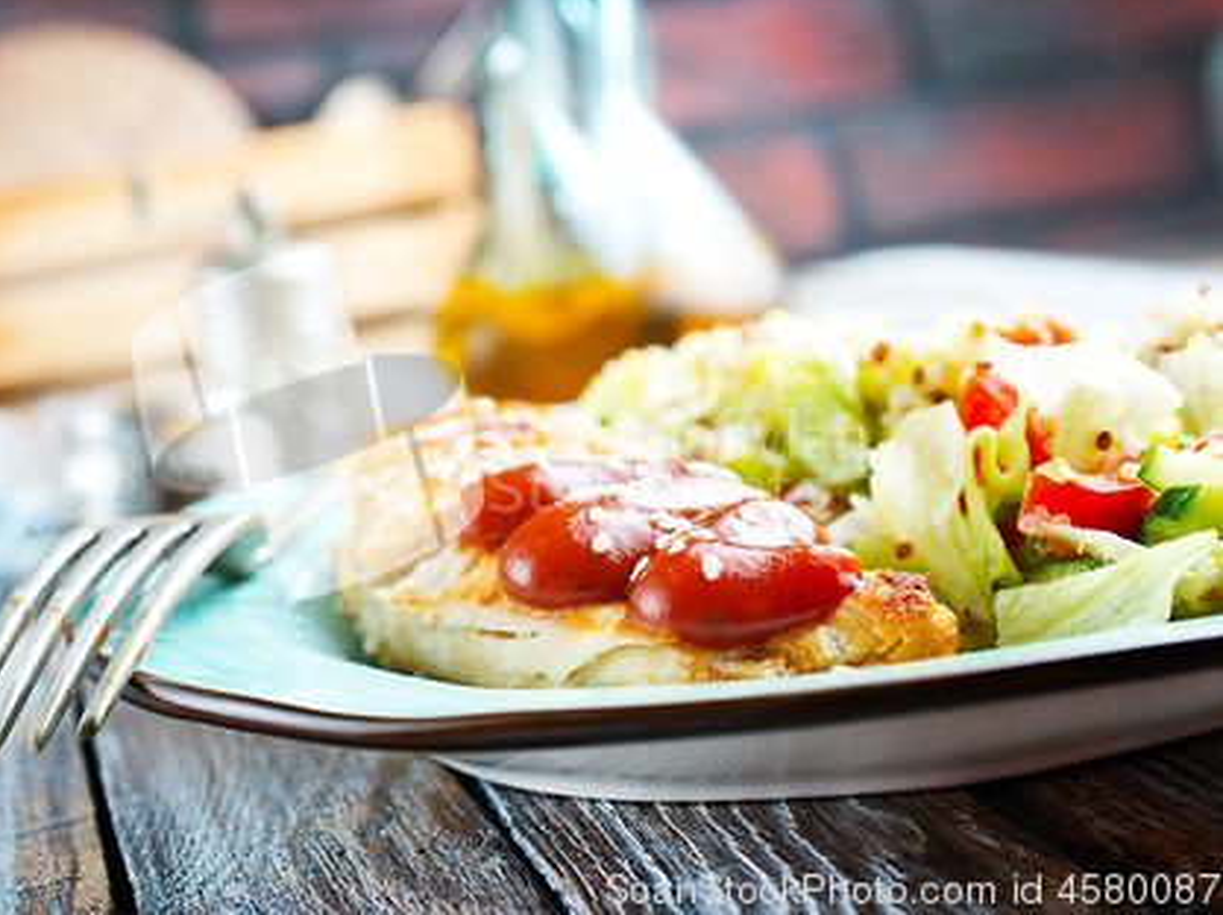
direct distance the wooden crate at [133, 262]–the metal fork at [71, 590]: 615 mm
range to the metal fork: 304 mm
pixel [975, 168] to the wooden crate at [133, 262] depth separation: 213 mm
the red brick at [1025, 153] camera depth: 1108 mm
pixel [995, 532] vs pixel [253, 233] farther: pixel [253, 233]
